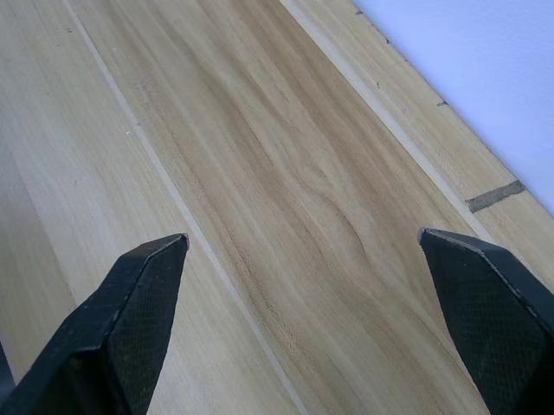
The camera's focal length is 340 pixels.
Give the 3D distance separating point (375, 119) and point (199, 318). Use millimeters. Roughly is fine.
About 176 millimeters.

For this image, determine the depth of point (523, 383). Use millimeters. Roughly is fine.
About 62 millimeters.

How far do you reckon point (523, 383) is from point (244, 248) (millimeters)? Roughly is fine.
About 146 millimeters.

Find the depth of point (375, 119). Use millimeters. Roughly is fine.
About 242 millimeters.

